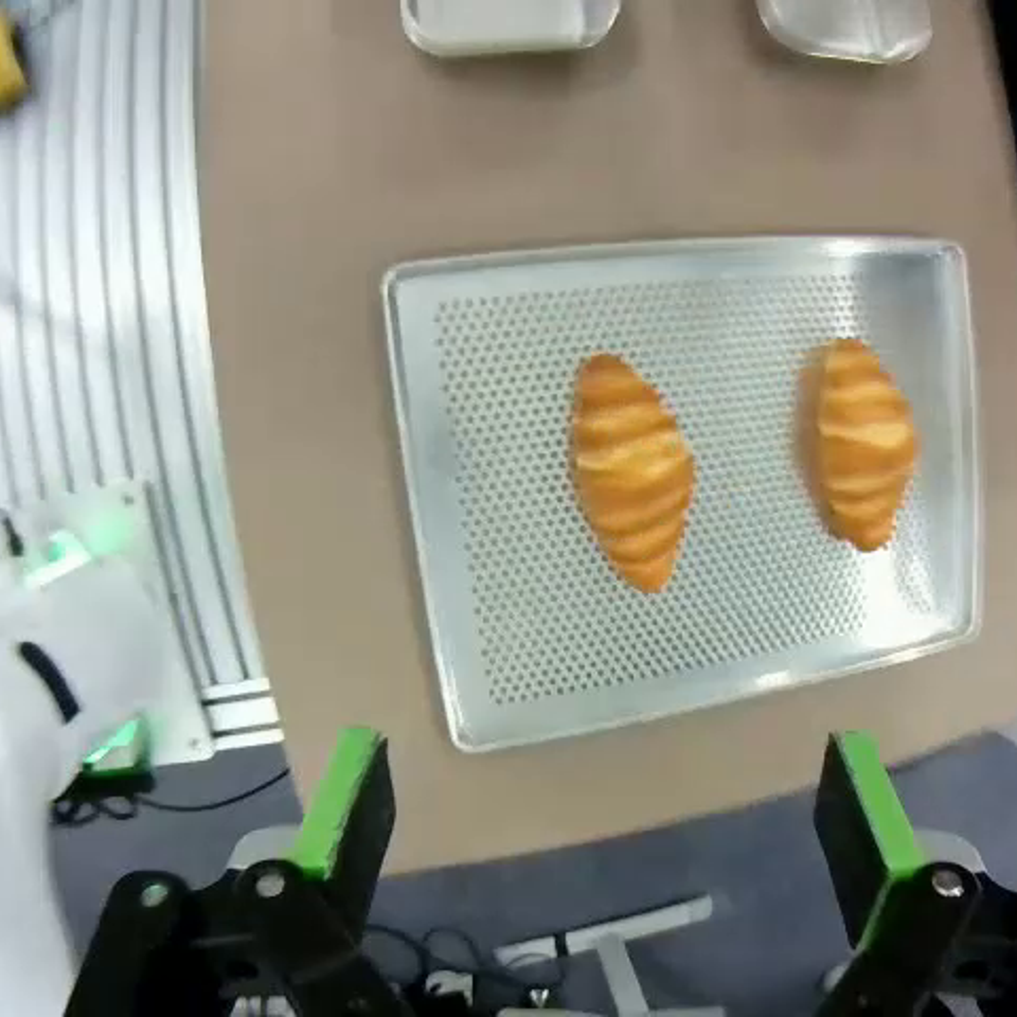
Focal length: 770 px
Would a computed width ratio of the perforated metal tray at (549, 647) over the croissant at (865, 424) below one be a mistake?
yes
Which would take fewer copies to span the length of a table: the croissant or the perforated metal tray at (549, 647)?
the perforated metal tray
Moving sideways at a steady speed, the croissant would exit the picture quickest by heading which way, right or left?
right
